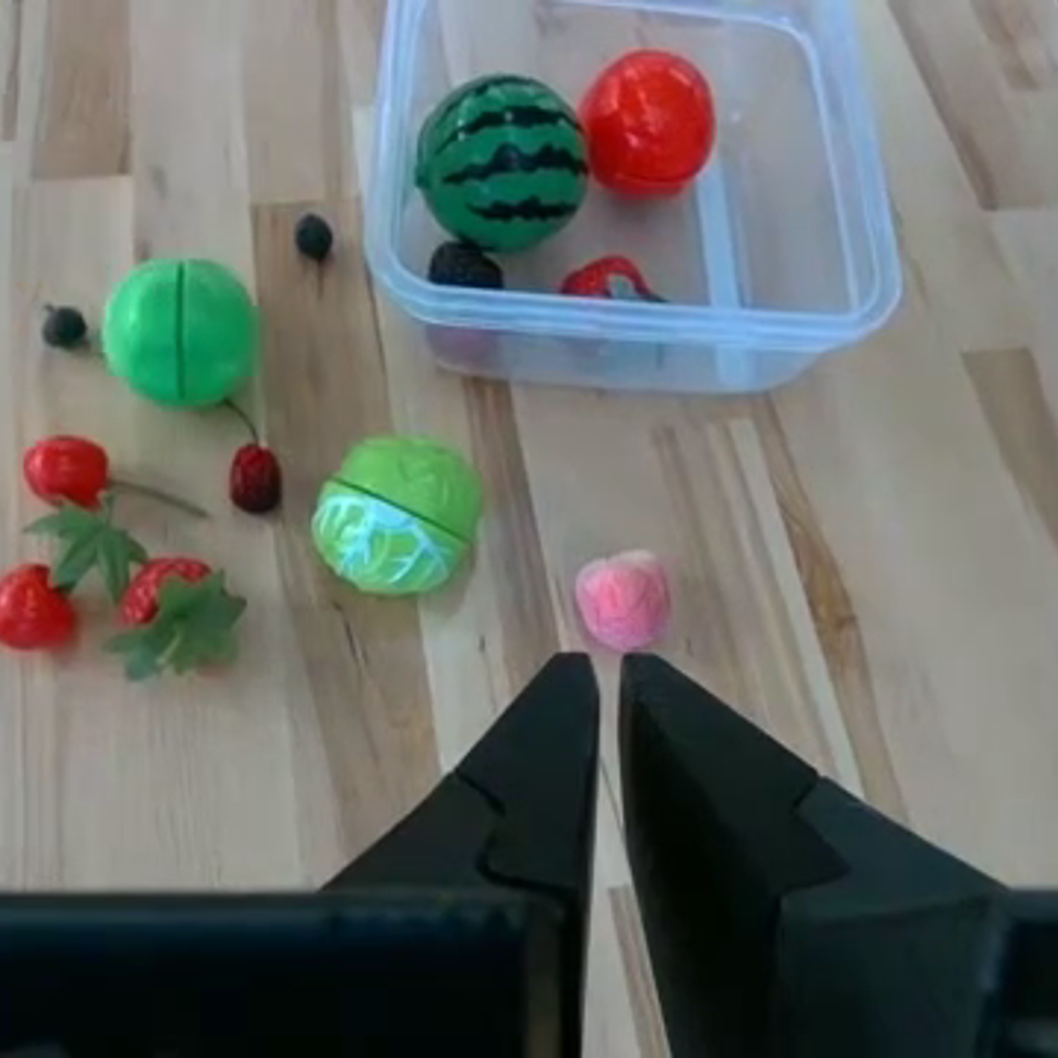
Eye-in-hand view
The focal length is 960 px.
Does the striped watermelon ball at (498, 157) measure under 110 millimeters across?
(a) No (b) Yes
b
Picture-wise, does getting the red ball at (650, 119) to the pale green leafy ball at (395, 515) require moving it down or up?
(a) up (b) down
b
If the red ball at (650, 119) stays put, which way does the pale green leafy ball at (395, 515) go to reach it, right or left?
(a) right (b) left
a
